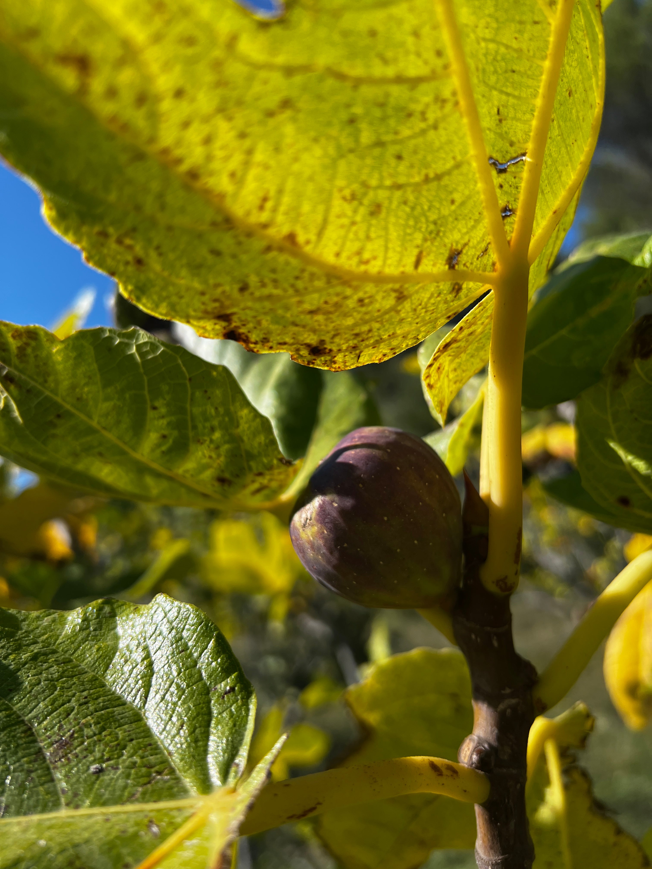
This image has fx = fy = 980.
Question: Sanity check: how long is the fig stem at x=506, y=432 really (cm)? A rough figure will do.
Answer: Around 7 centimetres

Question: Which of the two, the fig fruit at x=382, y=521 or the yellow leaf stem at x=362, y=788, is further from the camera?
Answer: The fig fruit

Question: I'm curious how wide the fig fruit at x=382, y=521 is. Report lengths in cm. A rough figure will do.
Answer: Around 4 centimetres

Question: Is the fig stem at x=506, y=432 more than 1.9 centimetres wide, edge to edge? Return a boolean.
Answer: False

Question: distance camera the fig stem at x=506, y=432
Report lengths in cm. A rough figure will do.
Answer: Around 22 centimetres

